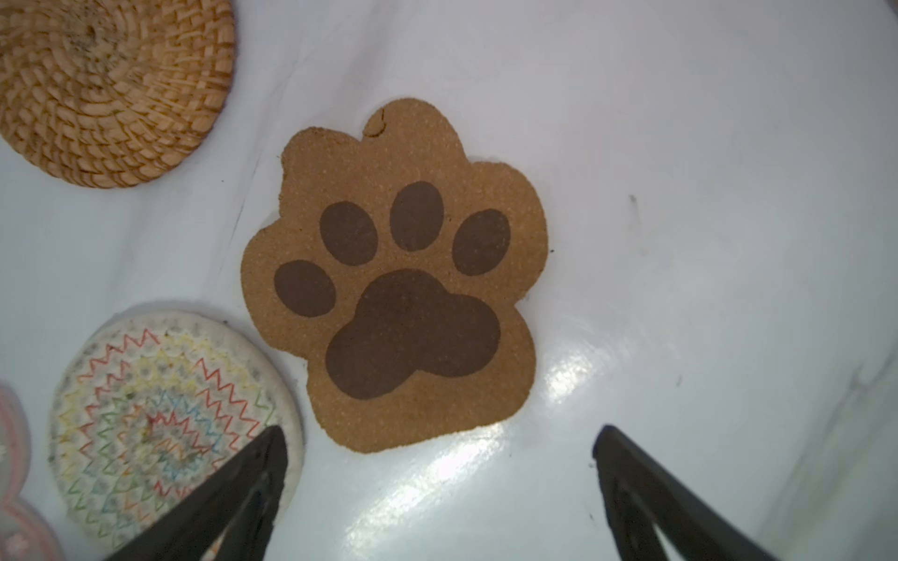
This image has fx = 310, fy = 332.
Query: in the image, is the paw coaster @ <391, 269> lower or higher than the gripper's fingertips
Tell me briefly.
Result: In the image, the paw coaster @ <391, 269> appears higher than the gripper's fingertips.
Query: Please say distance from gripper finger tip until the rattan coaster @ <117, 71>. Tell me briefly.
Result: 0.174 m.
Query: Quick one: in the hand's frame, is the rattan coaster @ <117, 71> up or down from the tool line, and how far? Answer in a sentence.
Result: The TCP, moving up or down in the tool frame to center on the rattan coaster @ <117, 71>, needs to go 0.096 m up.
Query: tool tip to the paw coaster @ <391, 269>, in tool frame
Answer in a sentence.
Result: Move 0.016 m to the left, 0.030 m up and 0.048 m forward.
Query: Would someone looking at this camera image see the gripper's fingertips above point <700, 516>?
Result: Yes.
